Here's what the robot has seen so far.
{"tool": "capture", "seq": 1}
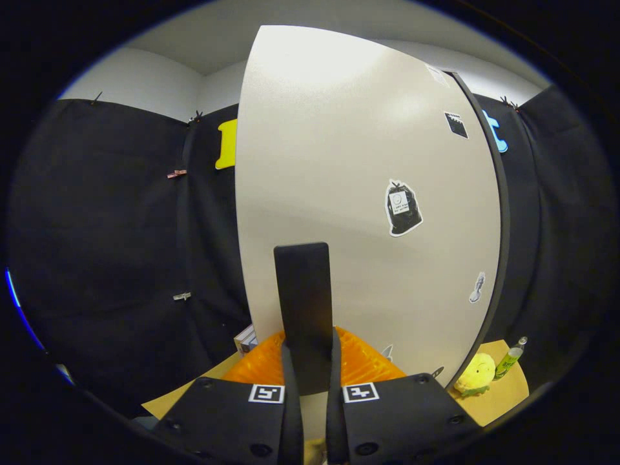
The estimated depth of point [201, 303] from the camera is 90 cm.
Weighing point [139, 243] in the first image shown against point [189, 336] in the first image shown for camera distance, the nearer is point [139, 243] in the first image shown.
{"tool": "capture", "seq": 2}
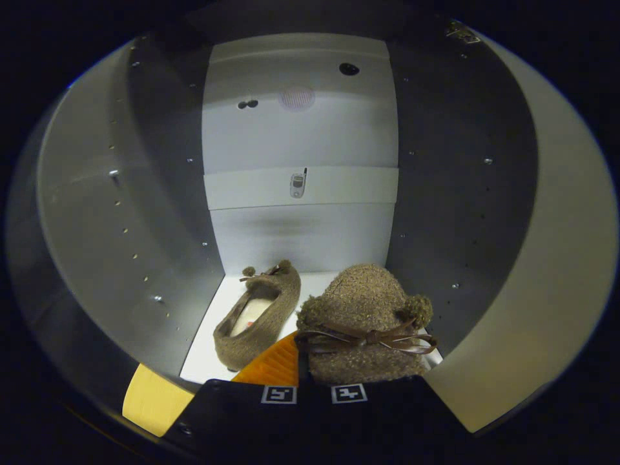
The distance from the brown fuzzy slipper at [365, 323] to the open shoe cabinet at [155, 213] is 25 cm.
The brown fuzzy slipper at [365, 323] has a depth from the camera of 11 cm.
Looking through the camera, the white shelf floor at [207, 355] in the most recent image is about 20 cm away.
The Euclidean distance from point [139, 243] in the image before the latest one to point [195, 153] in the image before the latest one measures 57 cm.
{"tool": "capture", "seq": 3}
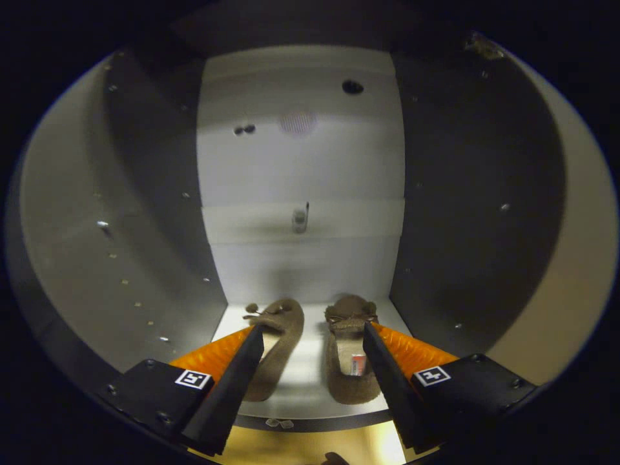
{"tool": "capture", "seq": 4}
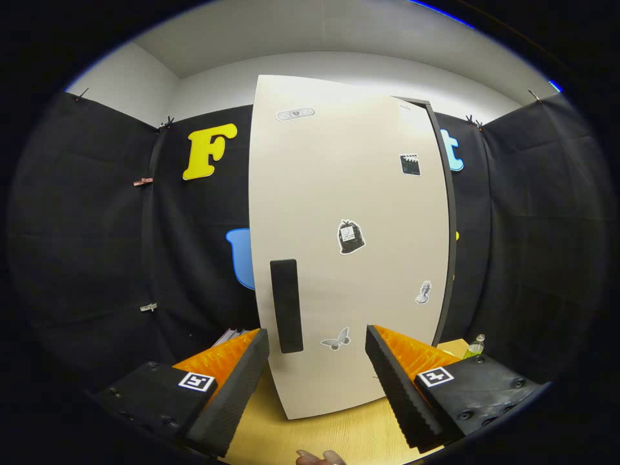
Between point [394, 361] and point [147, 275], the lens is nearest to point [394, 361].
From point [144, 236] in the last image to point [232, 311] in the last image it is 61 cm.
